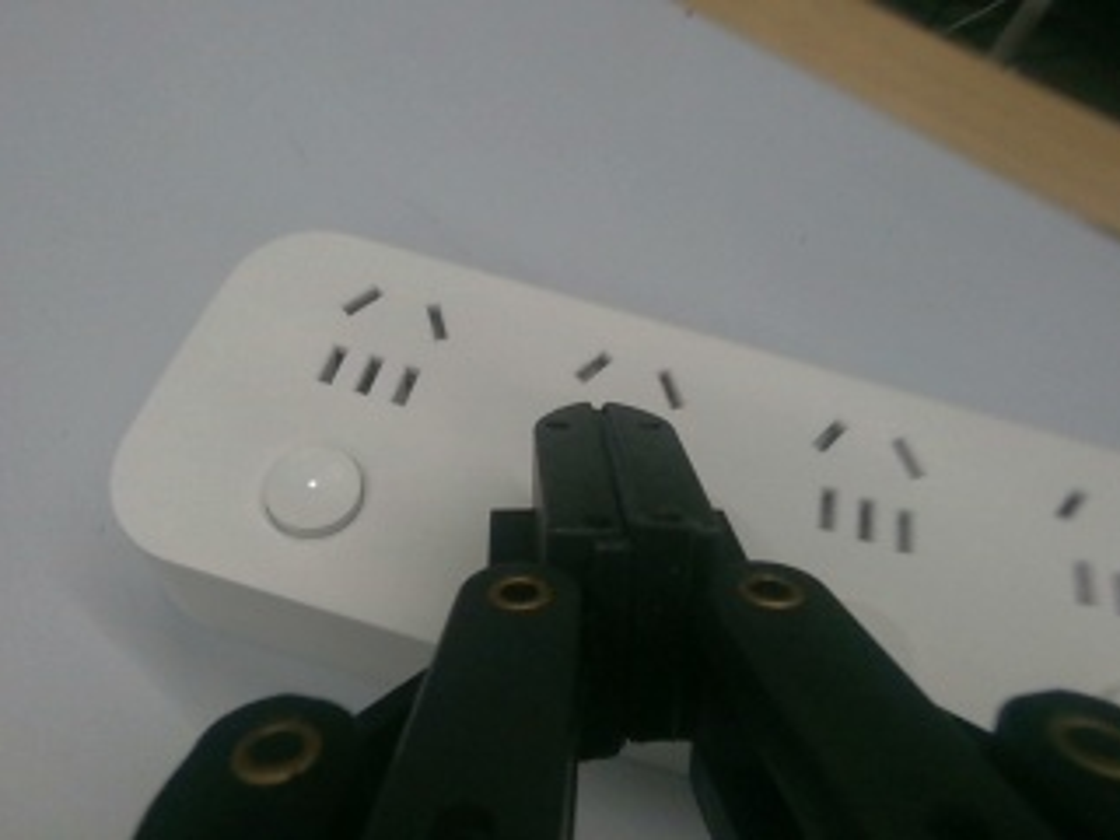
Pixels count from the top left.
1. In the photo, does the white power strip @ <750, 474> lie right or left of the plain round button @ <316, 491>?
right
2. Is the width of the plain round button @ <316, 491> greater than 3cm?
no
